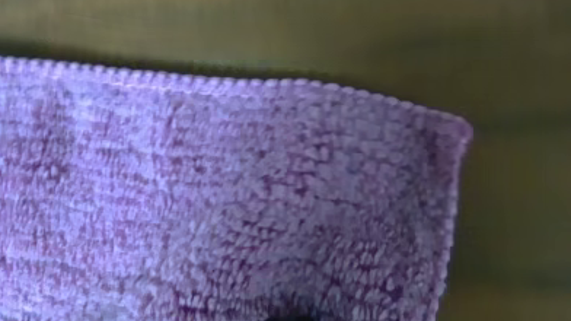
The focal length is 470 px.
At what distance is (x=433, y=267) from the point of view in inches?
3.54

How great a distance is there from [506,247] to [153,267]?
2.81 inches

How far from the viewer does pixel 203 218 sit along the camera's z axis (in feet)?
0.322

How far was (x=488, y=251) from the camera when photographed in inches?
3.51

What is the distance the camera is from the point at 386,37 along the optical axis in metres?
0.091

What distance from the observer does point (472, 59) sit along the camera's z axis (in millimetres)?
88

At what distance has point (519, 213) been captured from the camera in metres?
0.088

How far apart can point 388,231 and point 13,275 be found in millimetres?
85

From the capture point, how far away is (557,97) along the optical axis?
86mm

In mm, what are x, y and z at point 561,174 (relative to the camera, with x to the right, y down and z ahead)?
(50, 3, 86)

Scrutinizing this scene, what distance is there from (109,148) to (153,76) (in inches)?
0.71

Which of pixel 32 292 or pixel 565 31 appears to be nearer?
pixel 565 31

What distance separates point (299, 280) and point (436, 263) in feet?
0.088

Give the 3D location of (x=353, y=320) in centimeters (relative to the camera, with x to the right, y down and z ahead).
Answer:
(1.4, 3.2, 9.3)

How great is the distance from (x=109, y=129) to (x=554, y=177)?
8.9 cm

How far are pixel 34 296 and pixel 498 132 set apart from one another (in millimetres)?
105

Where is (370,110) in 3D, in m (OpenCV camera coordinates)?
(0.016, -0.010, 0.091)

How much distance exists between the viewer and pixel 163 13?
0.327 ft

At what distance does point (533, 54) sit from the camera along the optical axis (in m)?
0.086
